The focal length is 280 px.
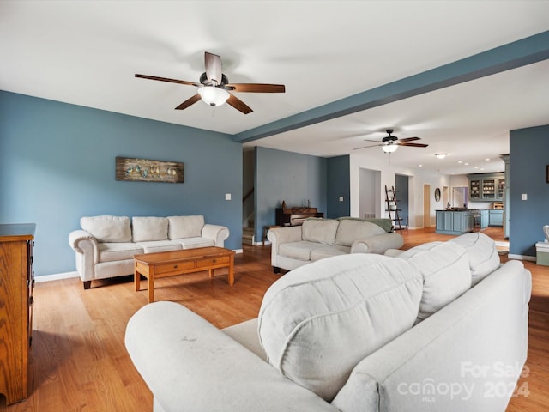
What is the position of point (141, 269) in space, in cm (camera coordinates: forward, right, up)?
(312, -150, -72)

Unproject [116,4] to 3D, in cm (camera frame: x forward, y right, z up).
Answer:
(204, -116, 148)

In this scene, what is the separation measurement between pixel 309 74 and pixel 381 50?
79cm

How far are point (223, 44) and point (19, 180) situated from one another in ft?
10.9

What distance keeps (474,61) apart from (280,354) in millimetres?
3309

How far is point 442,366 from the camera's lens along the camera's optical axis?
0.69 meters

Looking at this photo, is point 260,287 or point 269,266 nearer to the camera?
point 260,287

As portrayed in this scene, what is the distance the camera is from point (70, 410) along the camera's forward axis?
4.79 ft

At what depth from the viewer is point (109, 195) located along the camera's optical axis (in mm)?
4387

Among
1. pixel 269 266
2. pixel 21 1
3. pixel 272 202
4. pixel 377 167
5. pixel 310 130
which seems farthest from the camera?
pixel 377 167

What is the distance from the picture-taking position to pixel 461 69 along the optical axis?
2771 millimetres

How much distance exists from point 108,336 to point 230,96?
254 cm

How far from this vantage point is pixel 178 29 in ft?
7.63

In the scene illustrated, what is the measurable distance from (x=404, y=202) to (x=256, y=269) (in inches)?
338

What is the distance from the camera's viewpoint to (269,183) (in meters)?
7.21

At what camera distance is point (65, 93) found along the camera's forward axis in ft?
11.9

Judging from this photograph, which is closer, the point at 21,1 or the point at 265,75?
the point at 21,1

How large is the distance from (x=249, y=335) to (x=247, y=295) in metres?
2.15

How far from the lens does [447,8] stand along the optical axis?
206 centimetres

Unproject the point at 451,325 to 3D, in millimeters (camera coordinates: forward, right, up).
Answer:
(762, 485, -328)

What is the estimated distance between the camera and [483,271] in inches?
50.8

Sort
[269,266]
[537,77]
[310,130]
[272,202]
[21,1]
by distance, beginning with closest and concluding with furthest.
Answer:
[21,1] < [537,77] < [269,266] < [310,130] < [272,202]
